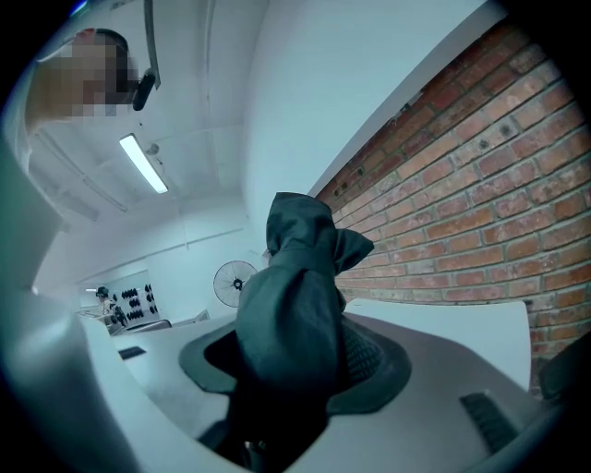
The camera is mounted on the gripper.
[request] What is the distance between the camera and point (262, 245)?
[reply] 230 cm
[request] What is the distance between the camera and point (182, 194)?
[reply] 238 cm
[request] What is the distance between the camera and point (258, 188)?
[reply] 164 cm
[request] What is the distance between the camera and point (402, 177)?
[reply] 40 cm
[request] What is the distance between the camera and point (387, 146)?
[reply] 41 cm
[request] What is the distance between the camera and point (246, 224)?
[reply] 285 cm
